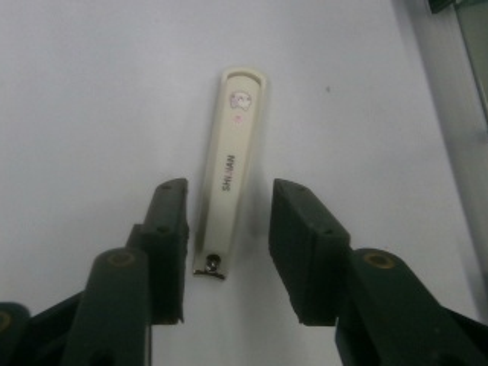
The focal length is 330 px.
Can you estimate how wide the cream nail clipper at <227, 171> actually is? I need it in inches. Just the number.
0.5
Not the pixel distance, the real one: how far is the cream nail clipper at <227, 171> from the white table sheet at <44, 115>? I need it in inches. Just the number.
2.7
